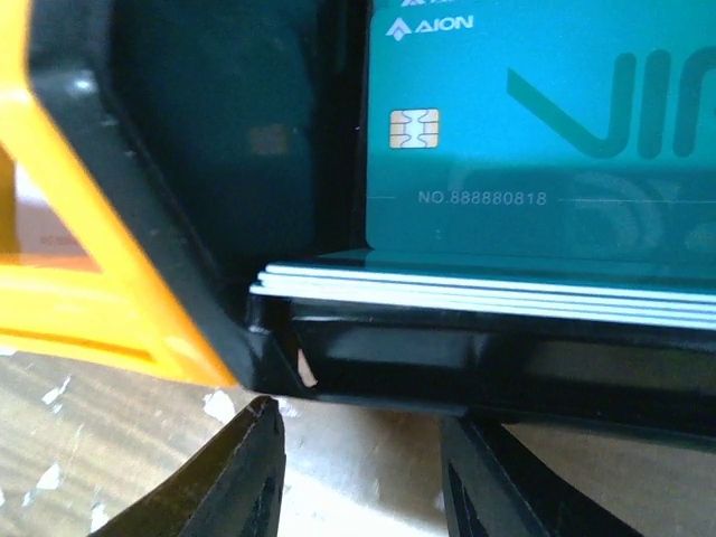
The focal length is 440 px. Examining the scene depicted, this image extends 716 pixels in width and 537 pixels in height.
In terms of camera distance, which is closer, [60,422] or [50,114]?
[50,114]

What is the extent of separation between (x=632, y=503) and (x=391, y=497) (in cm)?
5.4

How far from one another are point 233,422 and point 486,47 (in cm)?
8.4

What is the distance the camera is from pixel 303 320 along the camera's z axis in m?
0.07

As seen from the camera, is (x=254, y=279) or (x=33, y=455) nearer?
(x=254, y=279)

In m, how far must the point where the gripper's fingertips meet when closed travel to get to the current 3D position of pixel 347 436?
0.02

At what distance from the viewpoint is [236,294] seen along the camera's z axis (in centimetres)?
6.2

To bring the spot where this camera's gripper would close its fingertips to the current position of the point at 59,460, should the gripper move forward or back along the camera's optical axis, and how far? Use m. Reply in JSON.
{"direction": "forward", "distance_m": 0.045}

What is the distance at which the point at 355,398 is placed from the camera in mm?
75

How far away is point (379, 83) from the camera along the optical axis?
3.48 inches

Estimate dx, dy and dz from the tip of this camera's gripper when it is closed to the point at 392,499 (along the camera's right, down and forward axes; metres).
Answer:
(0.008, 0.024, 0.013)

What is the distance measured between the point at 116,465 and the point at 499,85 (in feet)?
0.49

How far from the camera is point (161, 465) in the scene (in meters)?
0.13

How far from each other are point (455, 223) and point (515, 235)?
11 mm

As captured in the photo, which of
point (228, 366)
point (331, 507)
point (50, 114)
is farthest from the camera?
point (331, 507)

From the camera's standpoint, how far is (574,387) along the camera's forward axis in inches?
2.39

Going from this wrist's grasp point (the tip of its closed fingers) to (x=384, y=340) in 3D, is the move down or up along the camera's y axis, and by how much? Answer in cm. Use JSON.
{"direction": "up", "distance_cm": 2.3}

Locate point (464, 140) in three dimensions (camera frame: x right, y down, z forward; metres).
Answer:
(0.020, -0.025, 0.085)

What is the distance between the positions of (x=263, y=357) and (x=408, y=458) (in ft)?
0.19

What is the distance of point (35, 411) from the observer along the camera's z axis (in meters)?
0.15

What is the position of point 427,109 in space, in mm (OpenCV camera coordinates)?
(14, -32, 87)

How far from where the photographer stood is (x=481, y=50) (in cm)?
8.3

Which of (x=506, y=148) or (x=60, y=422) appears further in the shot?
(x=60, y=422)

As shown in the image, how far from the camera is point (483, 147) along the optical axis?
84 millimetres

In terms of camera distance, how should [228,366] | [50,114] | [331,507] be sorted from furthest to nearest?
1. [331,507]
2. [228,366]
3. [50,114]

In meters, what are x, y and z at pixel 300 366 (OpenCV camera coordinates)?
(-0.010, 0.016, 0.072)
